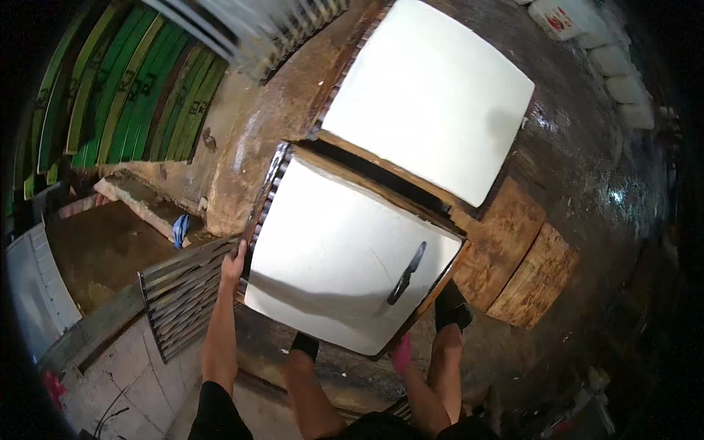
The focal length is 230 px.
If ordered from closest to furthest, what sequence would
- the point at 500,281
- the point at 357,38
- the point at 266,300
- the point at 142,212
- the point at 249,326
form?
1. the point at 357,38
2. the point at 266,300
3. the point at 142,212
4. the point at 500,281
5. the point at 249,326

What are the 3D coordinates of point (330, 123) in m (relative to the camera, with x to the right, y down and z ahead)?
(-0.051, -0.244, 0.518)

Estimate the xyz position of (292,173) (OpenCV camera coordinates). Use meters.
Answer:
(-0.132, -0.112, 0.494)

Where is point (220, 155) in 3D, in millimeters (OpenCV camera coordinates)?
(-541, -278, 790)

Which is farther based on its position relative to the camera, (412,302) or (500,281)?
(500,281)

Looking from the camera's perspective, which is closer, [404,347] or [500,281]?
[404,347]

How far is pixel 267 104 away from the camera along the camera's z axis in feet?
2.318

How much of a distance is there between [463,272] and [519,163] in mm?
565

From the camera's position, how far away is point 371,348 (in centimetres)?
63.9

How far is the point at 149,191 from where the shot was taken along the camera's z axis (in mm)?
822

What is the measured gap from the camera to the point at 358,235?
53.6 cm

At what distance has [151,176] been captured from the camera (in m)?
0.848

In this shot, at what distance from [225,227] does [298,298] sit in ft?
1.658

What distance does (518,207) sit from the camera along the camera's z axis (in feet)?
2.672

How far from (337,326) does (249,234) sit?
1.190ft

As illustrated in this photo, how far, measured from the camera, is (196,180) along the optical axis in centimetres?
84.0

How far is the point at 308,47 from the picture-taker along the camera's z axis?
0.650 metres

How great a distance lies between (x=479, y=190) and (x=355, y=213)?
34.4 cm

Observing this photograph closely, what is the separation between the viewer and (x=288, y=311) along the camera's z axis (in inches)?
23.73

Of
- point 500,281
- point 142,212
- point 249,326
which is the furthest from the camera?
point 249,326

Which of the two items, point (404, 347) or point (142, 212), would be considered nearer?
point (404, 347)

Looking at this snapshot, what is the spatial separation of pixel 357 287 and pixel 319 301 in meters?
0.114

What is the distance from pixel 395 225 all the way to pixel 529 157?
2.649 feet
